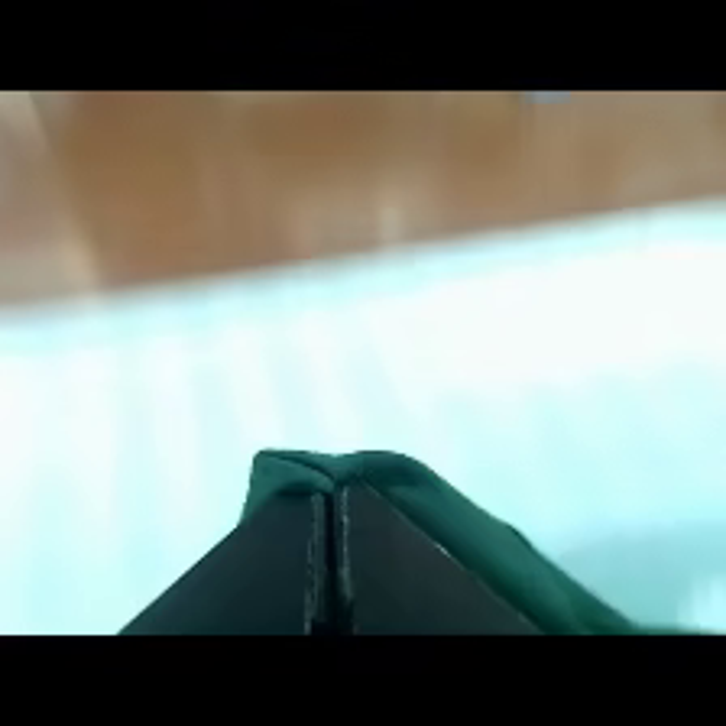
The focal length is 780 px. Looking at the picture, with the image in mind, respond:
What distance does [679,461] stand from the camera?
0.688 m

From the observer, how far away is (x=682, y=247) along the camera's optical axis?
828 millimetres

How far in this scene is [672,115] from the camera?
2.809 ft

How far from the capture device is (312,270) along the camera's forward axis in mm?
811

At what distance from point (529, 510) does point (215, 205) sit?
46.2cm

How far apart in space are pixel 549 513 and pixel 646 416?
146 mm

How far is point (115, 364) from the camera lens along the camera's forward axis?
73.9cm

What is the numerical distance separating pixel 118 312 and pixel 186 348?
0.085 meters

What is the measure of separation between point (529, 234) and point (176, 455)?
44.1 centimetres

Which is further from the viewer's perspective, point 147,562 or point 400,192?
point 400,192

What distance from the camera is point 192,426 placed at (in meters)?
0.701

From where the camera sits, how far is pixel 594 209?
0.861 metres

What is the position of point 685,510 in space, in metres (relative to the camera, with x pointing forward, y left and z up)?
(0.658, -0.293, -0.114)

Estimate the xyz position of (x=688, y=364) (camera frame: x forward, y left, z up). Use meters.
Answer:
(0.749, -0.337, 0.011)

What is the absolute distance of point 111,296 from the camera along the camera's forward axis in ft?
2.584

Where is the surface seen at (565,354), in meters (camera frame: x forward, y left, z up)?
(0.755, -0.220, 0.020)

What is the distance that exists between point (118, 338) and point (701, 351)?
0.567 meters

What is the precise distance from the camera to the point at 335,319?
0.776 m

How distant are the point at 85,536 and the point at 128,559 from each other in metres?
0.044
